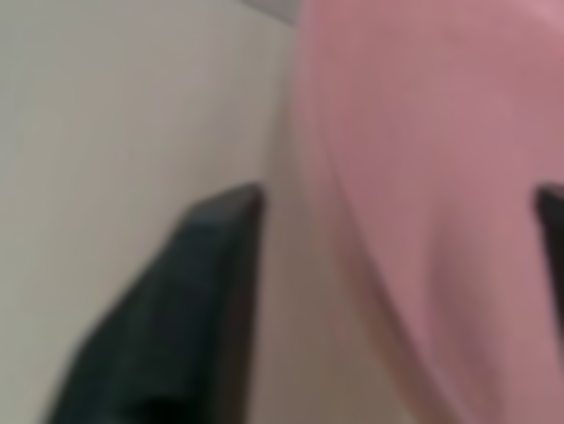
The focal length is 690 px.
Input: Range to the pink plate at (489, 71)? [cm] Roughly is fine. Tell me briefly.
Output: 21 centimetres.
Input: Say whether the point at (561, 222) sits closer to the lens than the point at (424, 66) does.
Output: yes
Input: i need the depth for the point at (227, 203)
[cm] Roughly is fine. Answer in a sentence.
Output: That's 9 centimetres.
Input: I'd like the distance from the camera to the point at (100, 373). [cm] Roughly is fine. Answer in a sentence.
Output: It's roughly 7 centimetres from the lens.
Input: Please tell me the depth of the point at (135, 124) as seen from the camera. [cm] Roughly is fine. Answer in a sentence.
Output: The camera is 20 centimetres from the point at (135, 124).
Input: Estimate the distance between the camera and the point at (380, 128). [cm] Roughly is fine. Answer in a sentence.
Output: The camera is 17 centimetres from the point at (380, 128).
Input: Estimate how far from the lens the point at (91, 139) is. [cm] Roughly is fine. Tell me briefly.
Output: 19 centimetres.
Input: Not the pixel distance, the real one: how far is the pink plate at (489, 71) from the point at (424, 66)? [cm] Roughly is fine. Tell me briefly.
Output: Somewhere around 3 centimetres.
